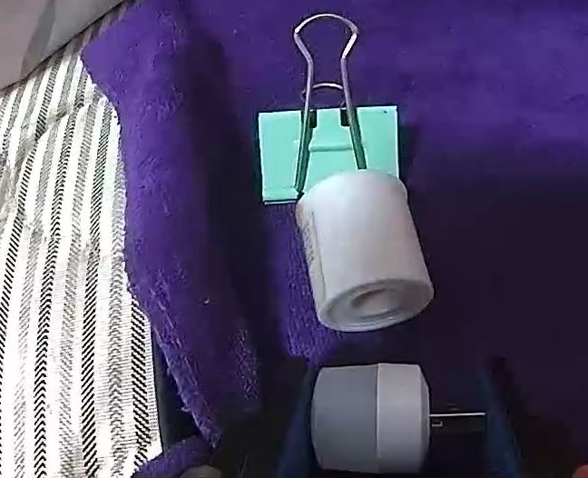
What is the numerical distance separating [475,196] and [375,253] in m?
0.055

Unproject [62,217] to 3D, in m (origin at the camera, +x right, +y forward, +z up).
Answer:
(-0.081, 0.183, 0.007)

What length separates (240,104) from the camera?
7.26 inches

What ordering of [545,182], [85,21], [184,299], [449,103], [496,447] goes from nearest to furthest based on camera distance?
[496,447], [184,299], [545,182], [449,103], [85,21]

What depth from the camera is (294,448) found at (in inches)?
3.73

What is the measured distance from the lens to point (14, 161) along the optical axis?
0.201 meters

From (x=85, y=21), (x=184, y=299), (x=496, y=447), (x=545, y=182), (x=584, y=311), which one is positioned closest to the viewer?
(x=496, y=447)

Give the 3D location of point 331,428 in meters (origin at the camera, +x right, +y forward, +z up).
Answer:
(0.006, 0.104, -0.037)

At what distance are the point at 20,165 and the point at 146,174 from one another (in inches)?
3.64

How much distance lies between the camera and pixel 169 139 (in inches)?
5.81

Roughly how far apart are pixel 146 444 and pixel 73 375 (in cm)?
3.1

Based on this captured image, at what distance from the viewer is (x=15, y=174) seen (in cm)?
19.7

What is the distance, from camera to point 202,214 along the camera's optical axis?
0.139 meters

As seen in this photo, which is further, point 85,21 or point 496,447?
point 85,21

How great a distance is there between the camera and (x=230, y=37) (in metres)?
0.191

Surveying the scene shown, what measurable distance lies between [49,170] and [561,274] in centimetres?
18.0

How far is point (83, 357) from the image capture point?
0.152m

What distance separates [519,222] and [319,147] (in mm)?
64

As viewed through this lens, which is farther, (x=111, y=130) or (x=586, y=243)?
(x=111, y=130)

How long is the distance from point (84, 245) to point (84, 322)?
0.092ft

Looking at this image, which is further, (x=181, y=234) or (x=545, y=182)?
(x=545, y=182)

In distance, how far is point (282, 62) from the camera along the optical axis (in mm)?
195

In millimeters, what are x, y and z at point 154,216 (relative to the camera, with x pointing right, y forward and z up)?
(-34, 132, 5)
